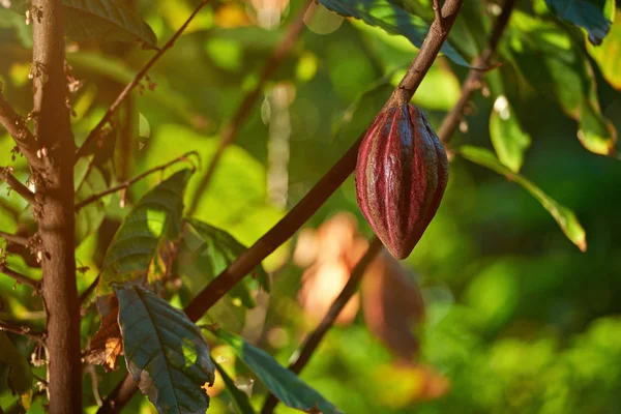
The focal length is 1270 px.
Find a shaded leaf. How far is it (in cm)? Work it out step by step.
Position in the image: (144, 233)
Edges: (100, 295), (188, 170)
Span in the image = √((188 − 100)² + (295 − 170)²) = 153 px
Real span ≈ 15.9 cm
Depth = focal length × real span / span in the image = 1270 × 15.9 / 153 = 132.0 cm
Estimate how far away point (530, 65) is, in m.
1.620
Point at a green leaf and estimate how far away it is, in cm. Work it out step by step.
Position in the image: (534, 190)
Edges: (465, 145), (586, 239)
Span in the image = √((586 − 465)² + (239 − 145)²) = 153 px
Real span ≈ 18.6 cm
Depth = focal length × real span / span in the image = 1270 × 18.6 / 153 = 154.4 cm
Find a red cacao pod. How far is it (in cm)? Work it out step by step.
Position in the image: (400, 177)
Edges: (397, 258), (404, 105)
Span in the image = √((404 − 397)² + (258 − 105)²) = 153 px
Real span ≈ 13.3 cm
Depth = focal length × real span / span in the image = 1270 × 13.3 / 153 = 110.4 cm
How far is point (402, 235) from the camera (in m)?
1.117
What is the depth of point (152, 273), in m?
1.325
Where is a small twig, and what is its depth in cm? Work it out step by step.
Position in the image: (134, 180)
Edges: (76, 207), (197, 152)
Span in the image = √((197 − 76)² + (207 − 152)²) = 133 px
Real span ≈ 14.7 cm
Depth = focal length × real span / span in the image = 1270 × 14.7 / 133 = 140.4 cm
